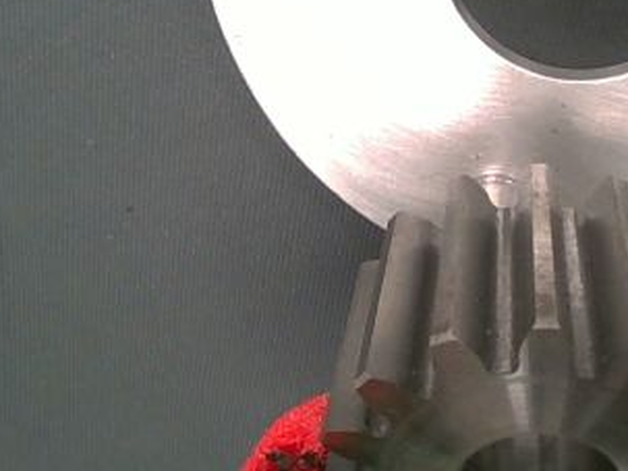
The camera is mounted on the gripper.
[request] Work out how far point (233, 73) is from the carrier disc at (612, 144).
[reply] Straight line: 7.5 centimetres.
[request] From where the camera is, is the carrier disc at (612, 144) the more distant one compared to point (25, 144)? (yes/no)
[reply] No
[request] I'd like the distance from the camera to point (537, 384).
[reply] Close to 7.1 centimetres.
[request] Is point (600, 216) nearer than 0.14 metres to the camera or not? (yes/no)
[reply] Yes
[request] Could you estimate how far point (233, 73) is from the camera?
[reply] The depth is 16.3 centimetres.
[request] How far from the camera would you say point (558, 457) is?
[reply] 8.1 centimetres.
